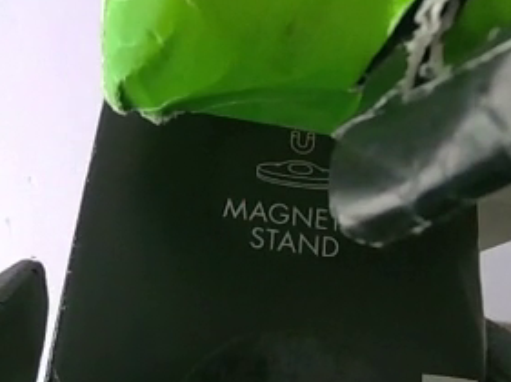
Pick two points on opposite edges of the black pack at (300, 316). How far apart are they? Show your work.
Actual size ≈ 5.7 cm
Edges: (62, 294), (484, 334)
Apparent size = sqrt((484 - 62)^2 + (334 - 294)^2) = 424 px
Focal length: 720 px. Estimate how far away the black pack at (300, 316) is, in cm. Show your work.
Distance = focal length * actual size / apparent size = 720 * 5.7 / 424 = 9.7 cm
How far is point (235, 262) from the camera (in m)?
0.098
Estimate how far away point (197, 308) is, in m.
0.095
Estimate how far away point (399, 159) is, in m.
0.072
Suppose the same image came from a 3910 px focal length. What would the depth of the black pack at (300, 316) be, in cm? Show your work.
Distance = focal length * actual size / apparent size = 3910 * 5.7 / 424 = 52.6 cm
